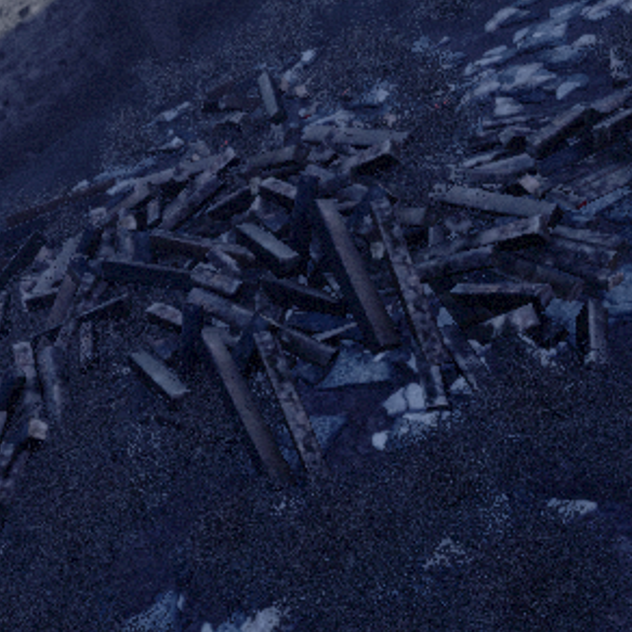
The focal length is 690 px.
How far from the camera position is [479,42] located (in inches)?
404

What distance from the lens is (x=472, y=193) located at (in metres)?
6.91

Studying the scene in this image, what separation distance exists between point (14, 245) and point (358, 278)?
6331 millimetres

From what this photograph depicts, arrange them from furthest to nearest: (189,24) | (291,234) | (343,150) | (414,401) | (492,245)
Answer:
(189,24), (343,150), (291,234), (492,245), (414,401)

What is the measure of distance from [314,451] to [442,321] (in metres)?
1.71

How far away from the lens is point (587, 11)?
31.6 ft

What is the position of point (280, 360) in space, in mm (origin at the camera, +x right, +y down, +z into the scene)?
(-339, 394, 5875)

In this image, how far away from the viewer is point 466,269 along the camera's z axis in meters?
6.18

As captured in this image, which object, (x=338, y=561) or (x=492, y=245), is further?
(x=492, y=245)

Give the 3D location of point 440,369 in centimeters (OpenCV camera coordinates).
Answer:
(93, 46, 584)

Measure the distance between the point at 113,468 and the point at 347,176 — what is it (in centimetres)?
396

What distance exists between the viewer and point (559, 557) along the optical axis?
4192 millimetres

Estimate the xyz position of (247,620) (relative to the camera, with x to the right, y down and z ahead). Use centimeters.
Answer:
(-48, 209, 458)

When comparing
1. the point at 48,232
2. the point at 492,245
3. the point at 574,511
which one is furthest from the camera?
the point at 48,232

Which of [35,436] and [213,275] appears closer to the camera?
[35,436]

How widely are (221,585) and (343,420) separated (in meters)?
1.68

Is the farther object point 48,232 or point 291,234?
point 48,232

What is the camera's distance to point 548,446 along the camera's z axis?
16.6ft

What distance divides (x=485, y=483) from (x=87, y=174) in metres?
10.1

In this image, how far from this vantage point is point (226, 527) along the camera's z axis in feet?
15.7

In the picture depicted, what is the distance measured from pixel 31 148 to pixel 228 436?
11.3 metres

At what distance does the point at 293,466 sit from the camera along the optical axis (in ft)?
18.1

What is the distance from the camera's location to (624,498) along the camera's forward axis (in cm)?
463
